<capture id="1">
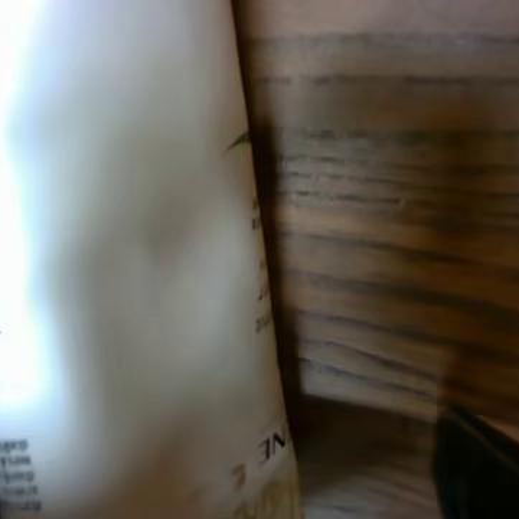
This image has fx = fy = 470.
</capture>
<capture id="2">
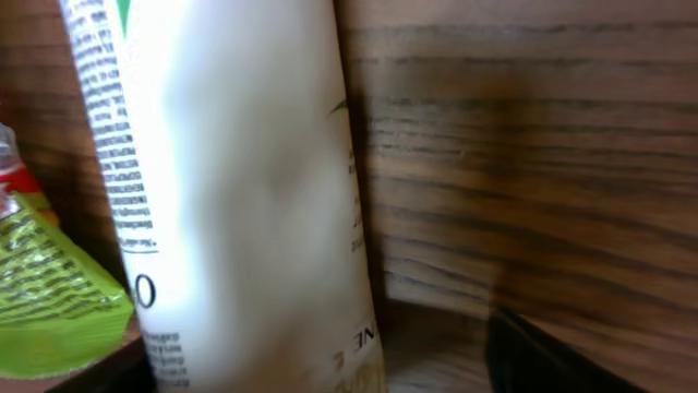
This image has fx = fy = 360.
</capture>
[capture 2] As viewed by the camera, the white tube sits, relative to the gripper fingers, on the left.
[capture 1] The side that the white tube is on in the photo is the left.
